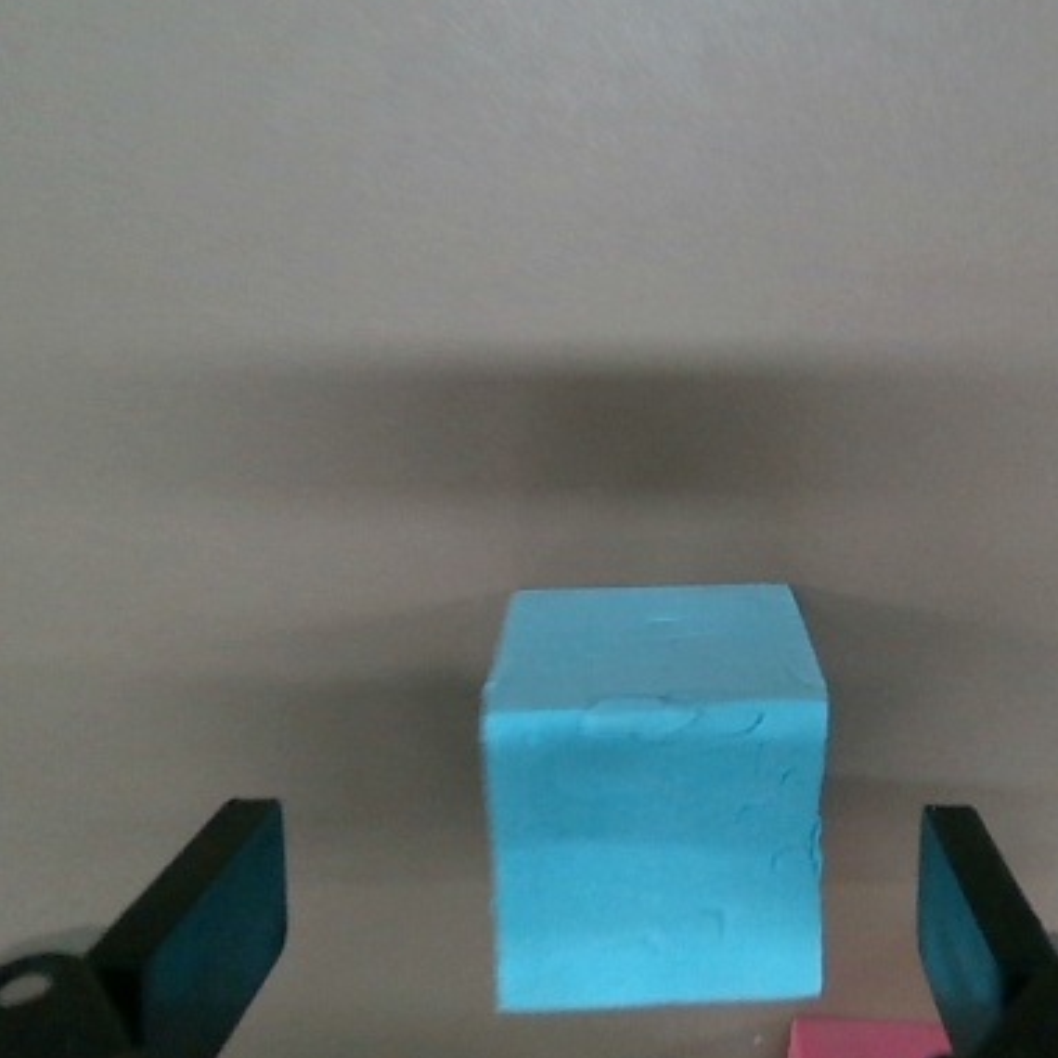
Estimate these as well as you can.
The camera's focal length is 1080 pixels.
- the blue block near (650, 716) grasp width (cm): 5.6
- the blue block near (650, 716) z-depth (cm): 18.2
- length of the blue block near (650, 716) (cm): 8.0
